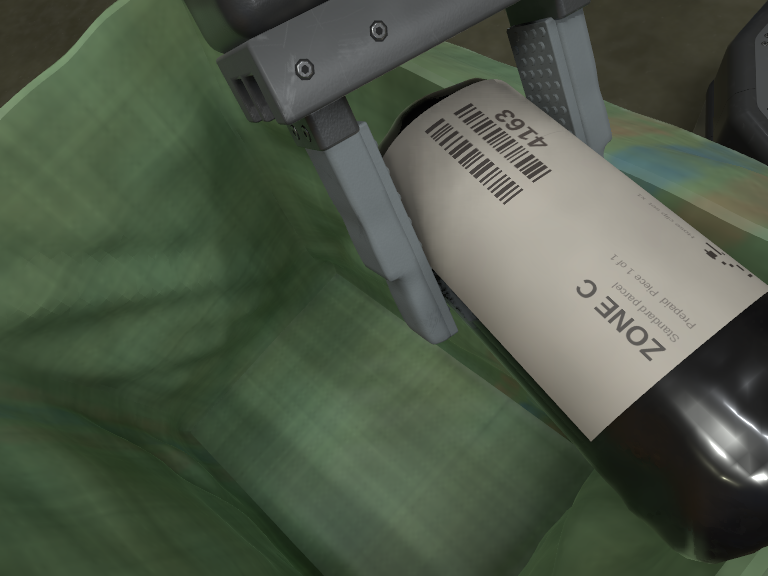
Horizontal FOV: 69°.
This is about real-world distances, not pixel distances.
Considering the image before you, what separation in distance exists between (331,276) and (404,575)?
1.678ft

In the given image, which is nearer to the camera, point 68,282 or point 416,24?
point 416,24

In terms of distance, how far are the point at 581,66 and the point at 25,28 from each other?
79.11 inches

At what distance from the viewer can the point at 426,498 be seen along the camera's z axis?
2.722ft

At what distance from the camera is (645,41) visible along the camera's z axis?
44.45 inches

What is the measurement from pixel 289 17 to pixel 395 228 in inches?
2.46

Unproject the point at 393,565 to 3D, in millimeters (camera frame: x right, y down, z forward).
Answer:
(14, 400, 799)

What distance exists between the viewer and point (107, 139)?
0.555m

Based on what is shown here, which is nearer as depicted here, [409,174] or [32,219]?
[409,174]

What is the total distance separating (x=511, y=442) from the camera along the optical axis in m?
0.838

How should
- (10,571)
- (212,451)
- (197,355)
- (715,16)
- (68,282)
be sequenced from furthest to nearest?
(715,16) → (212,451) → (197,355) → (68,282) → (10,571)

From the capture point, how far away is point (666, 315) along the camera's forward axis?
0.131m

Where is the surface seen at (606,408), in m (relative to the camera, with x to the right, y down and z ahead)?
(0.054, 0.029, 0.134)

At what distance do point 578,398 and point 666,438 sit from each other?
0.022 m

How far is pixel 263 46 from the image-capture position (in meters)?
0.123

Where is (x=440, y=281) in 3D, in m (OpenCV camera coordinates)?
(0.018, -0.002, 0.176)

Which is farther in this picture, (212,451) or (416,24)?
(212,451)

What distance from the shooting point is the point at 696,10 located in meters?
1.135

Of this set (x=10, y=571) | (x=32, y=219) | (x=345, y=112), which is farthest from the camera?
(x=32, y=219)

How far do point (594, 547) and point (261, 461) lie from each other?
2.216 feet

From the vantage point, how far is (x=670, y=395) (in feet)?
0.411

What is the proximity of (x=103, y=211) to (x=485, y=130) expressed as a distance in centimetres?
52.2

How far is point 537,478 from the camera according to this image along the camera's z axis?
80.6 cm
